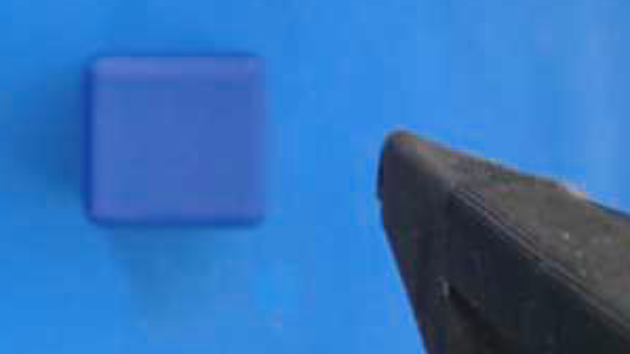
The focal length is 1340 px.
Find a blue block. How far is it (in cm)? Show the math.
Location: (178, 140)
Edges: (85, 140), (266, 140)
Size in the image = 266 - 85 = 181 px
True size ≈ 4.0 cm
Depth = focal length * true size / size in the image = 1340 * 4.0 / 181 = 29.6 cm
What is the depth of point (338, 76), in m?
0.337
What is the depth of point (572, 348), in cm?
10.7
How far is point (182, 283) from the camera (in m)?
0.339
